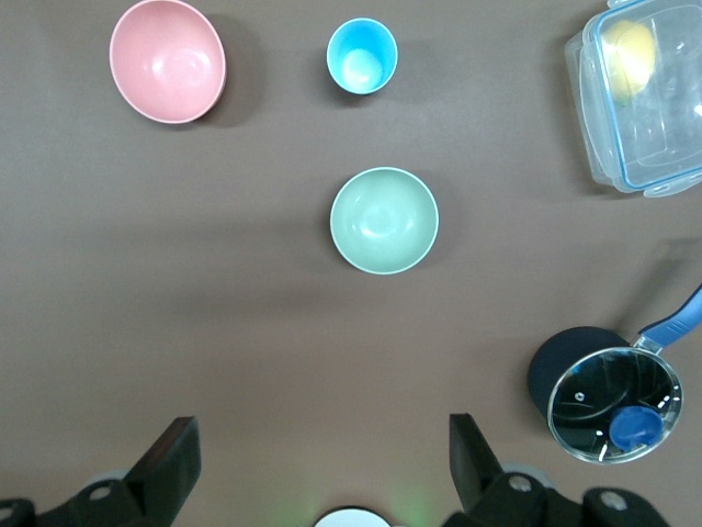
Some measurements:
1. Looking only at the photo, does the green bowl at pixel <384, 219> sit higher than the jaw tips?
yes
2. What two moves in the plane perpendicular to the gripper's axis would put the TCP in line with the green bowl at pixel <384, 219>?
0.056 meters to the right, then 0.074 meters up
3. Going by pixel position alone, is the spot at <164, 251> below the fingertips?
no
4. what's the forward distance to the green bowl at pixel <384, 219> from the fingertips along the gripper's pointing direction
0.420 meters
